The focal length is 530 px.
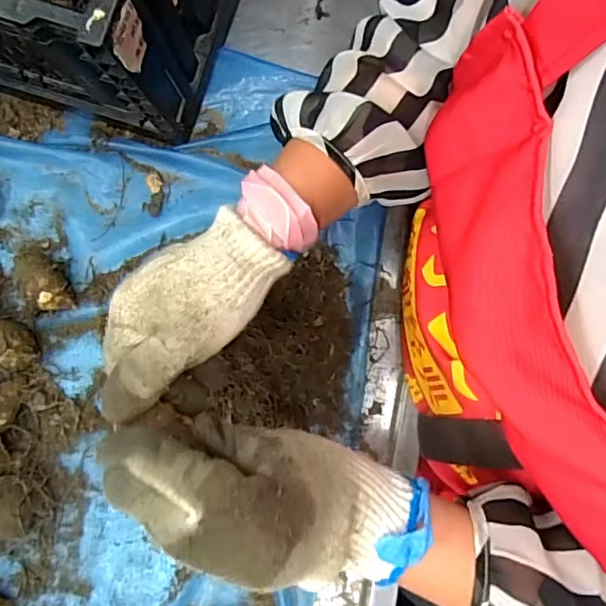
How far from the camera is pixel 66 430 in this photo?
434 mm

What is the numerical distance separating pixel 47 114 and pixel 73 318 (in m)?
0.194

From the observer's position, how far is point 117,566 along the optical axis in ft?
1.441

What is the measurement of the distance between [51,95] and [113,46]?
207mm

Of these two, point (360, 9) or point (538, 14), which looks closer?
point (538, 14)

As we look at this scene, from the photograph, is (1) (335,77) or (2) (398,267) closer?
(1) (335,77)

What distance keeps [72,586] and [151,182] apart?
13.39 inches

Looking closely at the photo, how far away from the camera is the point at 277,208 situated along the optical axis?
294 millimetres

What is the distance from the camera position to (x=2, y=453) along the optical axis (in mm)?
415

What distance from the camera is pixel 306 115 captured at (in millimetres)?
326

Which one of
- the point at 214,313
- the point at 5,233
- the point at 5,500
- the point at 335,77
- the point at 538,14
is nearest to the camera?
the point at 538,14

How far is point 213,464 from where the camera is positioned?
0.277m

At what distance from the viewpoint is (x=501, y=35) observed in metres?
0.222

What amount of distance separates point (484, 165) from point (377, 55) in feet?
0.372

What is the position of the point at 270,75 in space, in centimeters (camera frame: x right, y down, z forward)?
(-3.1, -21.3, 47.4)

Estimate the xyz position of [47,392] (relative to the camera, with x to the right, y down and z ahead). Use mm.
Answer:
(-216, 75, 442)

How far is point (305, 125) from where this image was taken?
0.323 meters

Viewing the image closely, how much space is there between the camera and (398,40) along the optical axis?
0.310 metres

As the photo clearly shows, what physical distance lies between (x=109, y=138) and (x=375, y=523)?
0.373 m

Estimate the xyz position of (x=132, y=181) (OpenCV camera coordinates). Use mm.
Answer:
(-159, -113, 472)

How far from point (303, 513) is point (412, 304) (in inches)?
6.72

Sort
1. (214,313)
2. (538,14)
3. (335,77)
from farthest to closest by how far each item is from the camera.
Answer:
(335,77) → (214,313) → (538,14)

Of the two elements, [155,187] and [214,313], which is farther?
[155,187]
